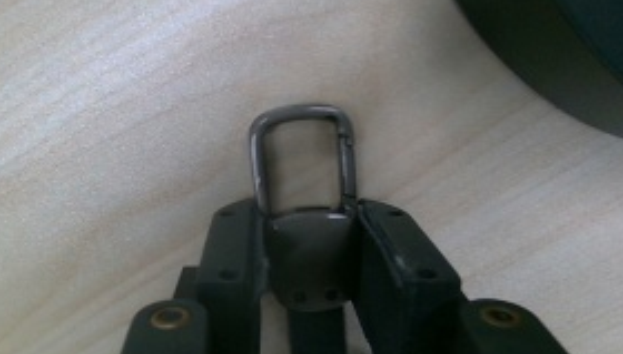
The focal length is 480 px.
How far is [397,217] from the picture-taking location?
85 millimetres

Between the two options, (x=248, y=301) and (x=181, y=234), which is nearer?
(x=248, y=301)

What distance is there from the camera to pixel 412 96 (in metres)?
0.10

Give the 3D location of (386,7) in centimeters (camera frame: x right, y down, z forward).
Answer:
(1.4, -3.3, 10.0)

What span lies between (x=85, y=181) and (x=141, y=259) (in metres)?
0.02

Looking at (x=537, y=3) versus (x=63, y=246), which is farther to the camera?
(x=63, y=246)

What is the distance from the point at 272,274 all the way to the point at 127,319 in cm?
4.4

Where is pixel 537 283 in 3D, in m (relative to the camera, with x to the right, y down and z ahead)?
(0.052, 0.025, 0.116)

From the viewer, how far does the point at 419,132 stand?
0.11 meters

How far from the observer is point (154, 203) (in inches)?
4.05

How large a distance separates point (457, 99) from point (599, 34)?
0.03m

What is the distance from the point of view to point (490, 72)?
0.343 feet

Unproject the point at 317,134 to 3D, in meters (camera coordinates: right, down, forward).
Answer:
(0.001, -0.009, 0.104)

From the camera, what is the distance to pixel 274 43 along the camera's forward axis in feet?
0.32

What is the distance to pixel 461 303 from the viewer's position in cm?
7.4

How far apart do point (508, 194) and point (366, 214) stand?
0.132ft

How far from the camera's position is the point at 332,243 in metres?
0.09

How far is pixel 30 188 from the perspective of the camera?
9.9 cm

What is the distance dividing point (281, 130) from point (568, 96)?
0.06 m

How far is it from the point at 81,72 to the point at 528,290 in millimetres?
110

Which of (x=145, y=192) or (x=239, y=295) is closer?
(x=239, y=295)
